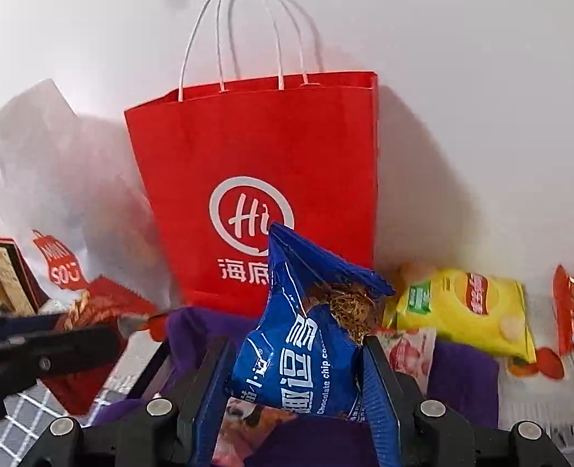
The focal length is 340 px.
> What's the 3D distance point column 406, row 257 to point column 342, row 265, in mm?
Roughly 328 millimeters
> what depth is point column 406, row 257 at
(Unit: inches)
Roughly 16 inches
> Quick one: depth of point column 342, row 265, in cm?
Roughly 12 centimeters
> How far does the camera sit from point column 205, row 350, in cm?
Roughly 36 centimeters
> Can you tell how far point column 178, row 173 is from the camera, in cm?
Roughly 30 centimeters
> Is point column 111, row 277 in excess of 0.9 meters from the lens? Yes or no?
No
